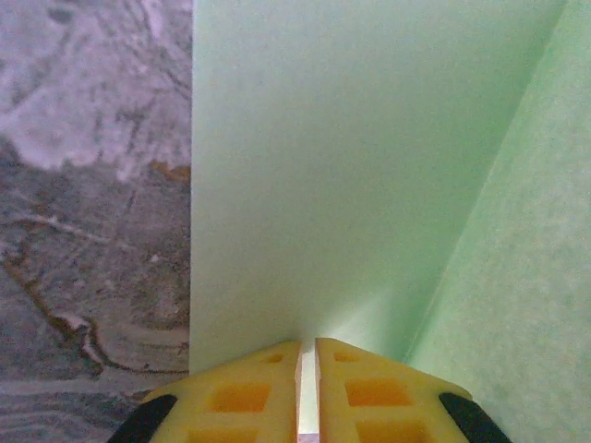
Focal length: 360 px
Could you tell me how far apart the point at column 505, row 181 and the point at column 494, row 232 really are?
0.5in

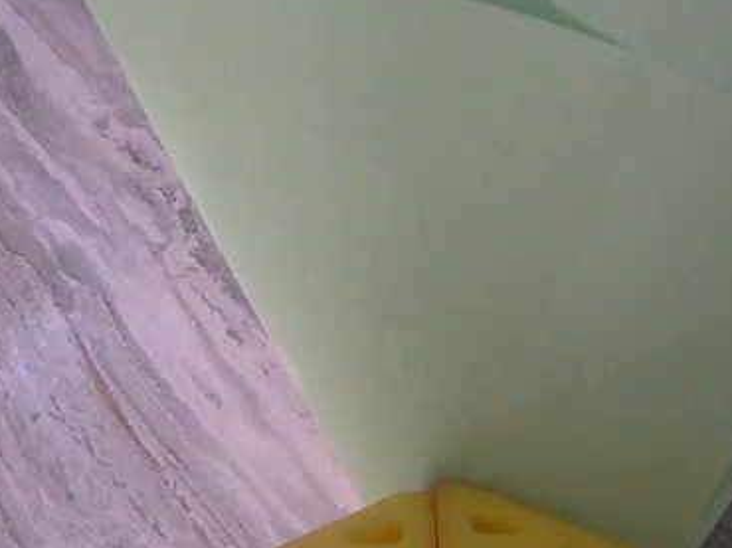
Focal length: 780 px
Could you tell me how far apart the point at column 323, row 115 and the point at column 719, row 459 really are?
2.1in

